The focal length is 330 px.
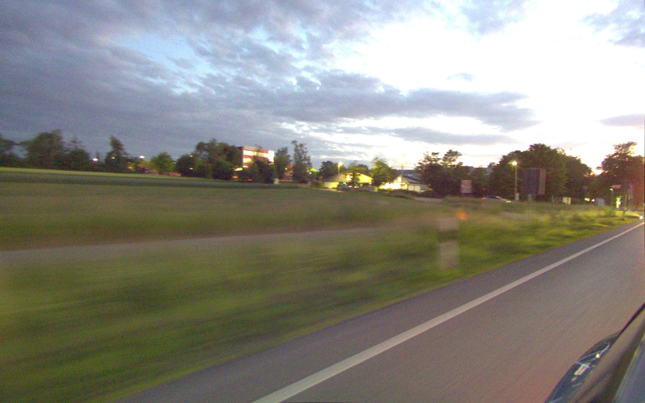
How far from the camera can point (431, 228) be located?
9.98m

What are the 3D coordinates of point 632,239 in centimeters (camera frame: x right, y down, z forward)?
(1170, 151, 1242)

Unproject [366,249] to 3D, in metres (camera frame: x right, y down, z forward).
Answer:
(1.12, 1.17, 7.77)

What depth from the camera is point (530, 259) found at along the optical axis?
26.5 ft

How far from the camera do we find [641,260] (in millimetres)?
8280

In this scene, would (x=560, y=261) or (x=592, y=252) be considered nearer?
(x=560, y=261)

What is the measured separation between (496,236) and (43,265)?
42.7 feet

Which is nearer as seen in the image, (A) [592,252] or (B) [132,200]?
(A) [592,252]

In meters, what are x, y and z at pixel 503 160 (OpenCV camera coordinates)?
(42.25, -8.29, 76.10)

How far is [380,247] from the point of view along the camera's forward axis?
841cm

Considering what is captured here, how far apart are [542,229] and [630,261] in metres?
6.54

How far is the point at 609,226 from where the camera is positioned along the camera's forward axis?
1881 centimetres

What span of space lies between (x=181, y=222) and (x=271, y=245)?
17.3 ft

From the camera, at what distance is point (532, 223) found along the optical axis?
16157 mm

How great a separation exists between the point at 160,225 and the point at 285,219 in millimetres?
4681

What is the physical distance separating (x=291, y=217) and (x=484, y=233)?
726 cm

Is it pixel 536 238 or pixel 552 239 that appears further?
pixel 552 239

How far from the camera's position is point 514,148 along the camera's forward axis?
75.3 metres

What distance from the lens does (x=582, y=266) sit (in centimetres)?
732

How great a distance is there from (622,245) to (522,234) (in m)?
3.28

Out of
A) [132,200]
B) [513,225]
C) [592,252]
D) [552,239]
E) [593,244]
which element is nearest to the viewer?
[592,252]

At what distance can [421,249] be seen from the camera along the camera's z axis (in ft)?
30.0

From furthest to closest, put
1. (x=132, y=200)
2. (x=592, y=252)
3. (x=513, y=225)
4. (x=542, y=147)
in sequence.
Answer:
1. (x=542, y=147)
2. (x=132, y=200)
3. (x=513, y=225)
4. (x=592, y=252)
